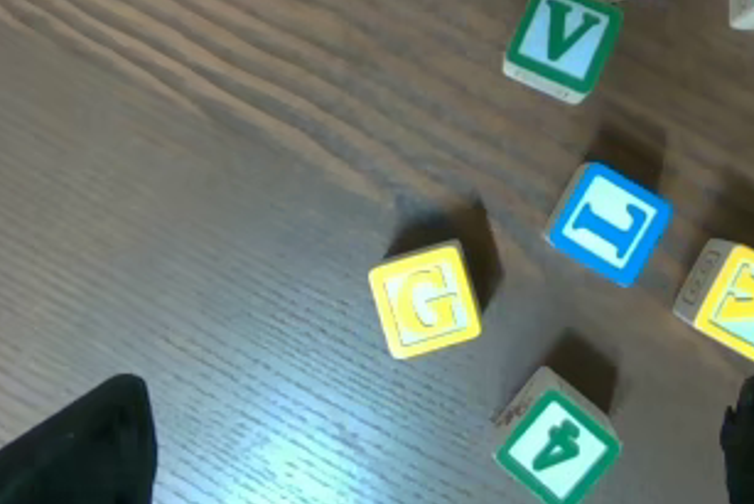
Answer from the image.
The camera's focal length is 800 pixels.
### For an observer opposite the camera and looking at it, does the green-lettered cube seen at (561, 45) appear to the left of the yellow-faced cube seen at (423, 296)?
Yes

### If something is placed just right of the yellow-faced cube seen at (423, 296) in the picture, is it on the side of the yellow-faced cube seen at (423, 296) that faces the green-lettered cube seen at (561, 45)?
Yes

